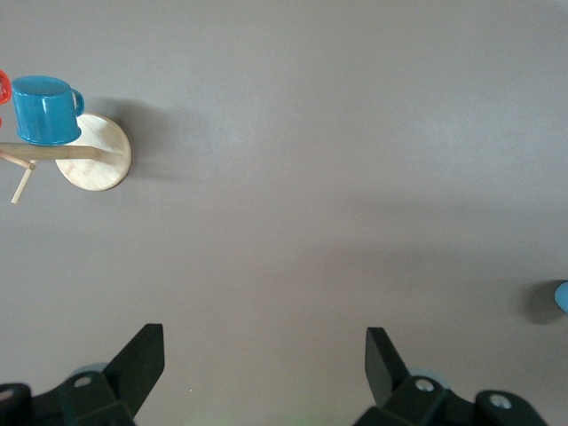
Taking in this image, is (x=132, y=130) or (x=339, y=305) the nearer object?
(x=132, y=130)

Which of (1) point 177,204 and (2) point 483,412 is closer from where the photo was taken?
(2) point 483,412

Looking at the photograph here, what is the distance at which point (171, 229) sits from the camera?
0.617 metres

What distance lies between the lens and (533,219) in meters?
0.600

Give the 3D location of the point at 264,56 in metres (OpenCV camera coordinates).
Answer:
(-0.036, -0.263, 0.562)

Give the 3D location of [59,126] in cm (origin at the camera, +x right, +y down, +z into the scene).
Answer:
(-30.5, -12.2, 45.9)

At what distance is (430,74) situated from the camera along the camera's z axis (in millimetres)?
562

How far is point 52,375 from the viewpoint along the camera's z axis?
2.208 feet

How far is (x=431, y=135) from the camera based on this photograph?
579mm

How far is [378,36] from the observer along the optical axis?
55.3 cm

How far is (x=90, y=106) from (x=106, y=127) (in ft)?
0.163

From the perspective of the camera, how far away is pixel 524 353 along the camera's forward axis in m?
0.644

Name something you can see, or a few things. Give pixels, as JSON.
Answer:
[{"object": "cup", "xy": [563, 297]}]

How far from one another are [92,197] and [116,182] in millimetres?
59

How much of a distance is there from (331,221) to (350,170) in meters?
0.094

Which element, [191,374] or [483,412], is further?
[191,374]

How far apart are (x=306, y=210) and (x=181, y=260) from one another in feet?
0.804

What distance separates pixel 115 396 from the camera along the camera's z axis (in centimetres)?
11.4
